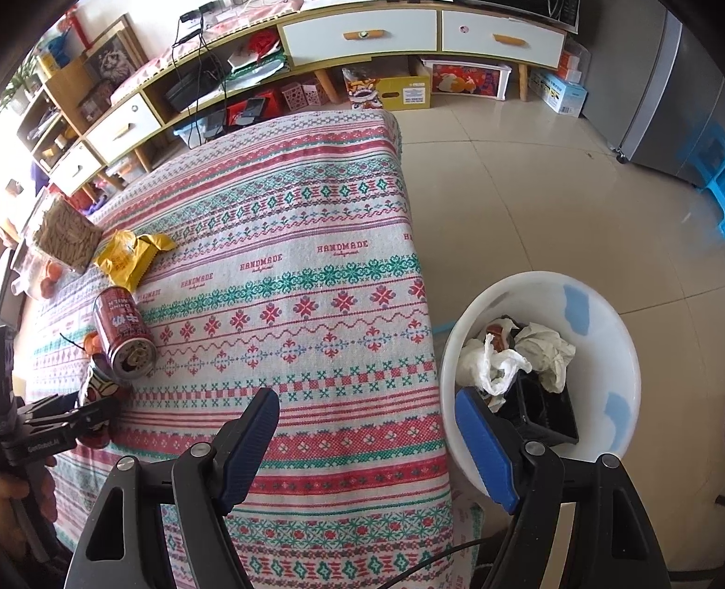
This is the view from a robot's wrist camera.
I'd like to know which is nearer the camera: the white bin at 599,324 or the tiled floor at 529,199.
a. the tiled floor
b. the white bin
b
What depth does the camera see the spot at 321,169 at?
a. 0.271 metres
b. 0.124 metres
a
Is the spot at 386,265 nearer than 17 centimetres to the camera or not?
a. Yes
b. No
b
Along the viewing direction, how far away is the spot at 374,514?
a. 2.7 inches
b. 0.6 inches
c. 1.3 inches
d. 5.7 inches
d
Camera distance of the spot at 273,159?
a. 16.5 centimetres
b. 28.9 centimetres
b
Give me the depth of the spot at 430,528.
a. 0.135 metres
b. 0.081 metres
a
